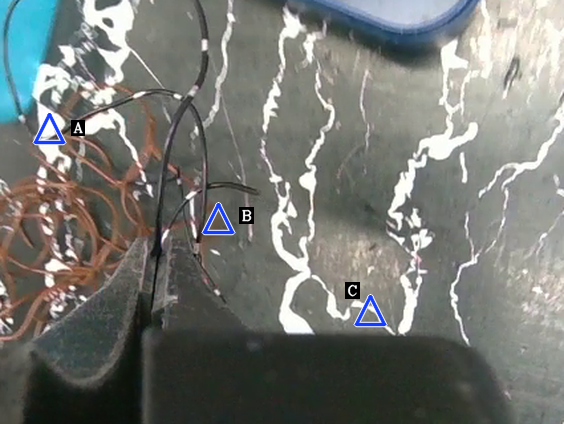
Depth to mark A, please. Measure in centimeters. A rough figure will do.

29 centimeters.

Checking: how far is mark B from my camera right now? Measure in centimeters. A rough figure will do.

28 centimeters.

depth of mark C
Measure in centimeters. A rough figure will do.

27 centimeters.

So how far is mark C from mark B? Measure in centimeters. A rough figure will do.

8 centimeters.

